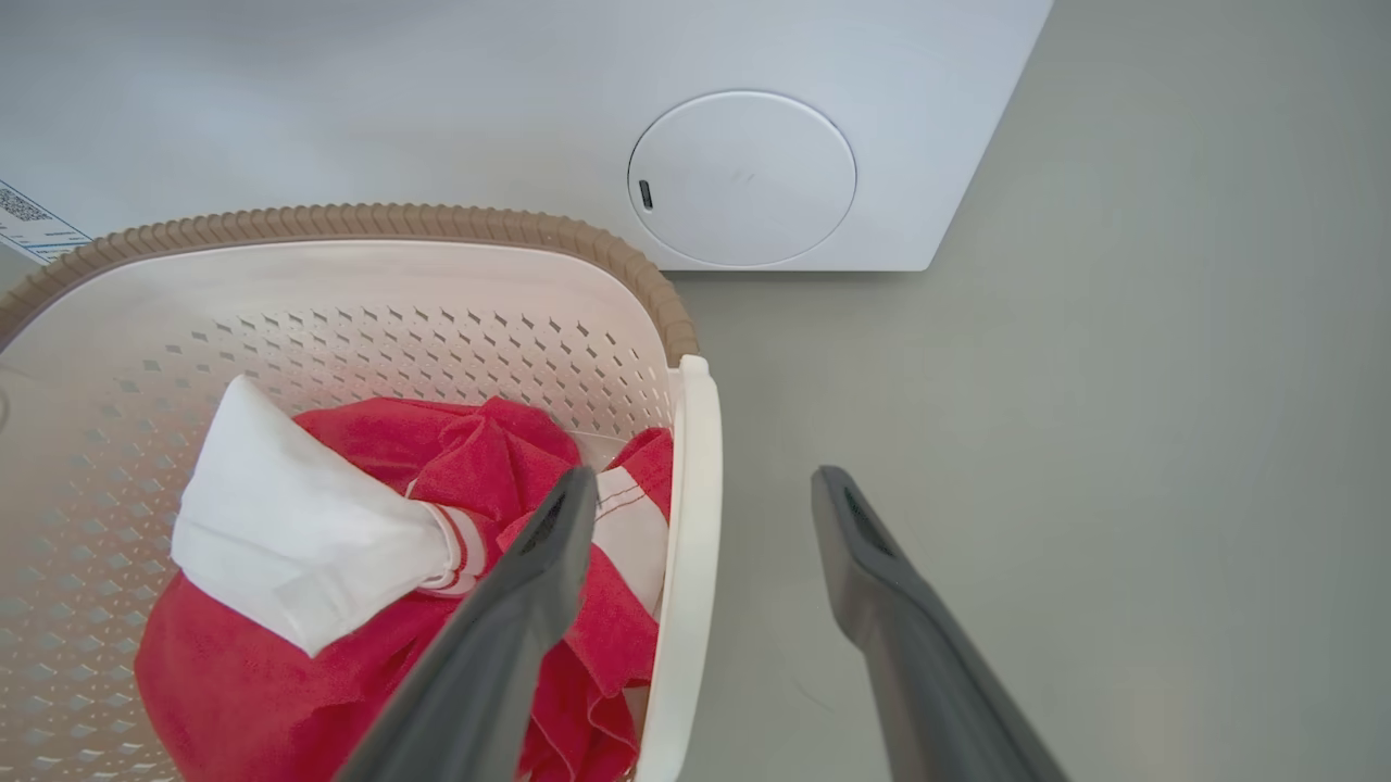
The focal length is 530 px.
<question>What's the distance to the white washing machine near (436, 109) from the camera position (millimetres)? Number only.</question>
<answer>189</answer>
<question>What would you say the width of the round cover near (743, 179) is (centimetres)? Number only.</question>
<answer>9.2</answer>
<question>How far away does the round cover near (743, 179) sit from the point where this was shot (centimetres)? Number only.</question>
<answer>21.7</answer>
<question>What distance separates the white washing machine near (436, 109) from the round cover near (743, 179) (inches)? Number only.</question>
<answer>4.7</answer>
